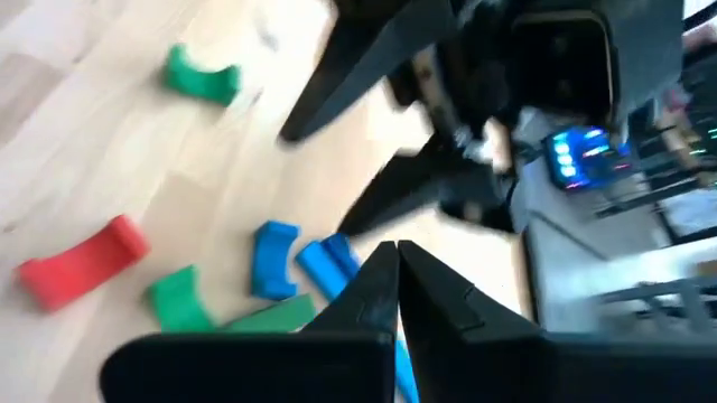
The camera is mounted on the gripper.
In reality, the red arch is three centimetres wide.
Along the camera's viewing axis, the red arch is twenty-three centimetres out.
